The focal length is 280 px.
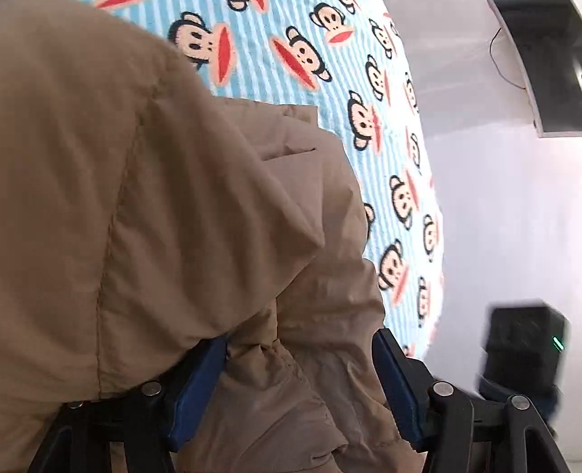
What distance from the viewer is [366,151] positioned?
0.333 metres

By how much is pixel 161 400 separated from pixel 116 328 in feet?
0.080

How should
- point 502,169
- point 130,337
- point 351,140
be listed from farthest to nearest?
1. point 502,169
2. point 351,140
3. point 130,337

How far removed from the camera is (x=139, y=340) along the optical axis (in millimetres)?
71

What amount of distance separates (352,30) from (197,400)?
46.3 centimetres

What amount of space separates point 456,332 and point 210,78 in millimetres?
1382

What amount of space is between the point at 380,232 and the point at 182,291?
0.306m

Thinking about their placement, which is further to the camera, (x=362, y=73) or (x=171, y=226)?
(x=362, y=73)

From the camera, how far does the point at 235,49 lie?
0.223 meters

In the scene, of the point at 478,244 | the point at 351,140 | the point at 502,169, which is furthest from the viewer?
the point at 478,244

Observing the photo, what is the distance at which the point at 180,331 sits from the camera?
8.1 centimetres

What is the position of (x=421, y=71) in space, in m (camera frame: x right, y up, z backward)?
(0.556, 0.737, -0.973)

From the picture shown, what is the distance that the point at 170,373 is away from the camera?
0.076 m

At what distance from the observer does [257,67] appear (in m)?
0.240

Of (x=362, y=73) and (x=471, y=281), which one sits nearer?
(x=362, y=73)

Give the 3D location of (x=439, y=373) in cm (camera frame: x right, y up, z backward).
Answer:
(78.7, -71.0, -119.2)

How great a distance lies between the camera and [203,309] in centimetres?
8.6

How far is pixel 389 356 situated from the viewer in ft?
0.291

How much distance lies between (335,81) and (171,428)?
1.178 feet

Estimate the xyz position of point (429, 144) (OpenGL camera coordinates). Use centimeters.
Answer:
(58.5, 40.4, -104.8)

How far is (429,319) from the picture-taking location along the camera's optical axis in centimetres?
44.3

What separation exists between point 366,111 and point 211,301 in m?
0.339
